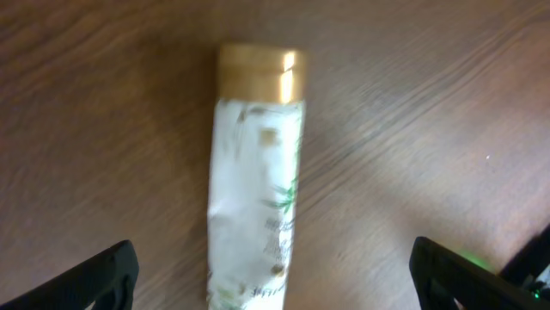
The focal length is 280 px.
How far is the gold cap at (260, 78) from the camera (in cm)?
13.2
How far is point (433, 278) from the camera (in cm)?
8.0
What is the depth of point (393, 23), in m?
0.21
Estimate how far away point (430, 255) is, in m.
0.08
